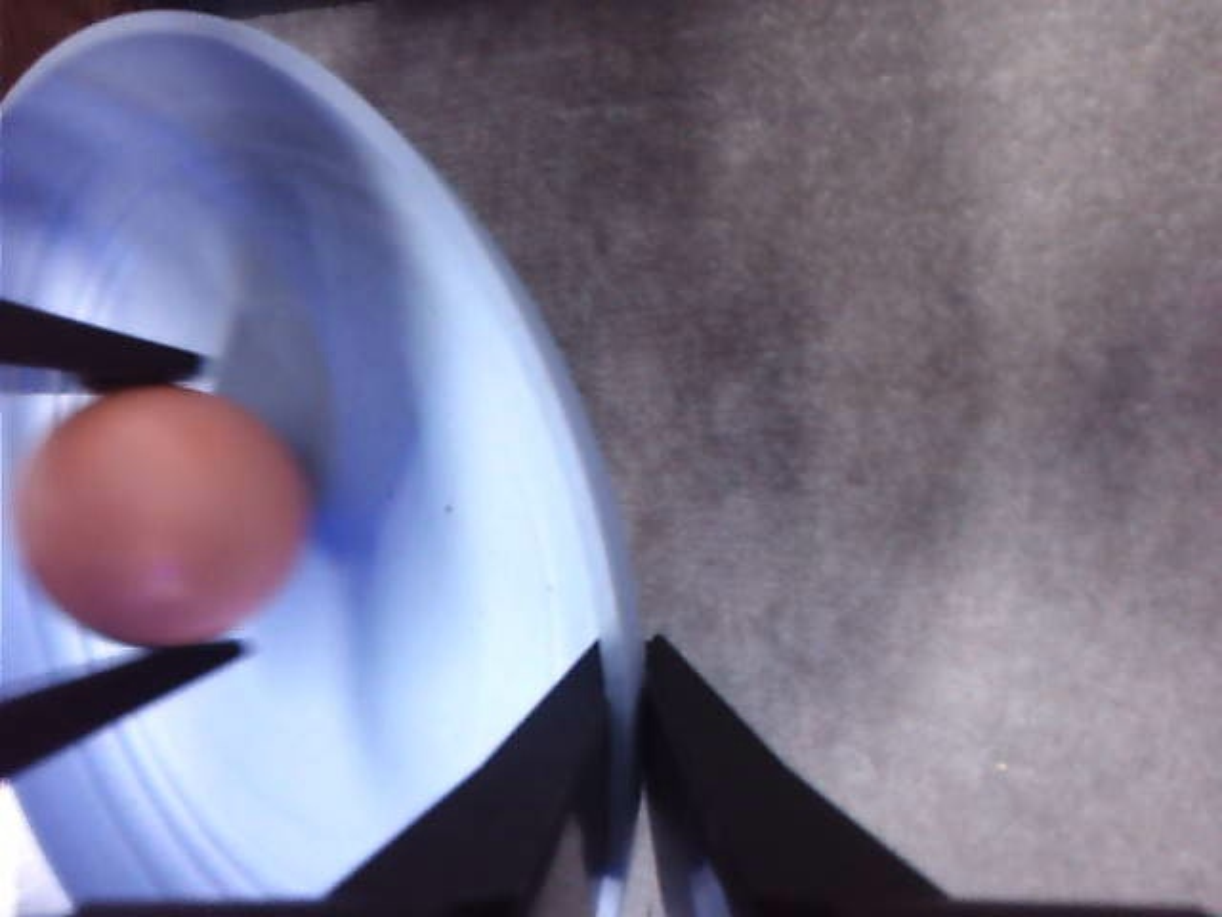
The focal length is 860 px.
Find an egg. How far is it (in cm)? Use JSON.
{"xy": [163, 512], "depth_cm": 14.6}
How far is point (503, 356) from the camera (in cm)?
13.5
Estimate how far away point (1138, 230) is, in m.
0.14
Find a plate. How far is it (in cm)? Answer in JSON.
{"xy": [442, 537], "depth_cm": 15.0}
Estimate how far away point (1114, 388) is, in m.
0.15
